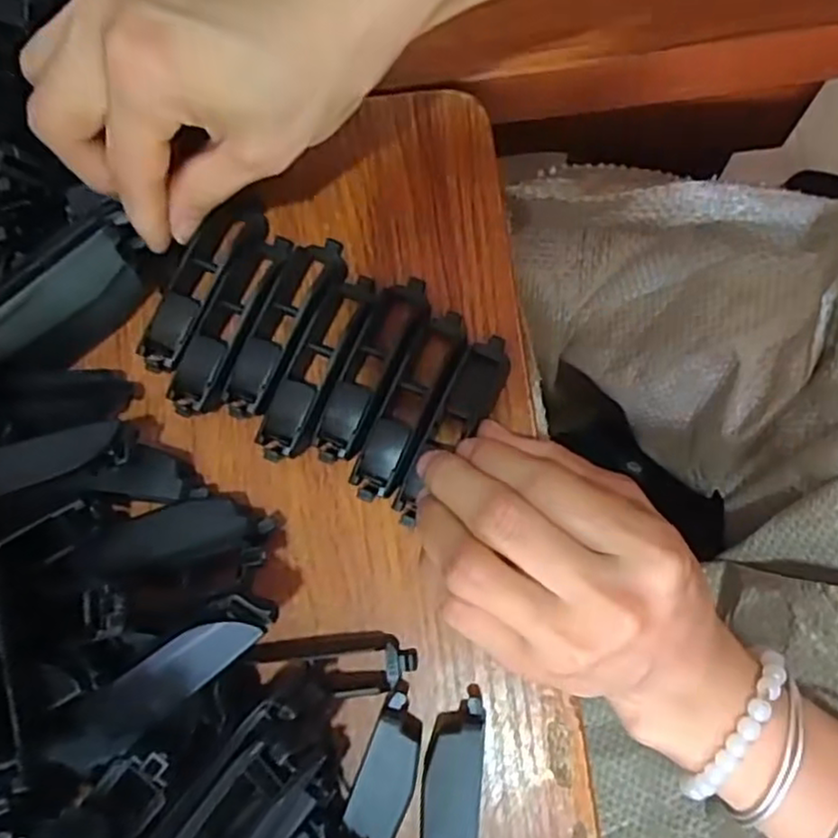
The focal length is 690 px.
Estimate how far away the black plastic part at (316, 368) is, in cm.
26.0
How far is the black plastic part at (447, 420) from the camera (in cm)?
25.3
